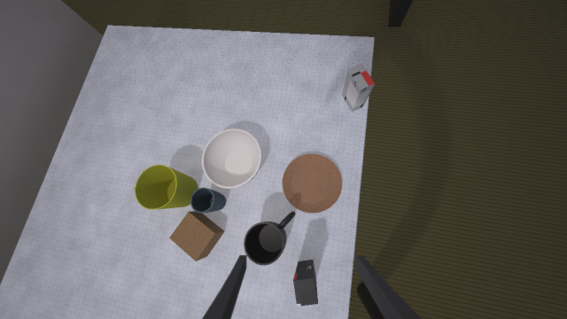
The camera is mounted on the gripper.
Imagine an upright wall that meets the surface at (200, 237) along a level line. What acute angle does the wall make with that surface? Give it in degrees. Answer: About 90°.
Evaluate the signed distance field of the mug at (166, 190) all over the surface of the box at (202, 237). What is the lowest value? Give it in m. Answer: About 0.027 m.
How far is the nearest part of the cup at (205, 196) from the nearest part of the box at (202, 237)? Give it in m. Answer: About 0.019 m.
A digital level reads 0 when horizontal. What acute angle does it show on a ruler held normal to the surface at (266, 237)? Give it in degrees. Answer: About 90°.
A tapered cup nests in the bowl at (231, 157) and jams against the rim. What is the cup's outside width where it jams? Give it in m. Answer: About 0.132 m.
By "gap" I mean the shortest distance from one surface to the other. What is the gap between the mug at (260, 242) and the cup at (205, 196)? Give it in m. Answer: About 0.095 m.
